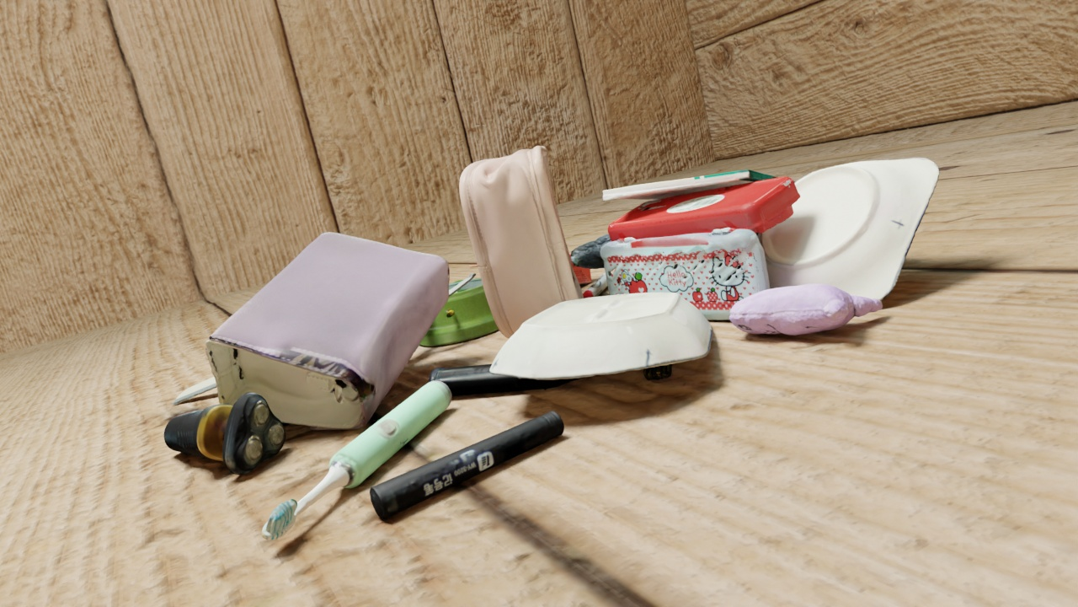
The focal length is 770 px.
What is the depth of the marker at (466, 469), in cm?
47.7
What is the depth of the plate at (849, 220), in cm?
69.1
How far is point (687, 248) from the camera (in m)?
0.69
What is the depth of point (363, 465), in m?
0.52
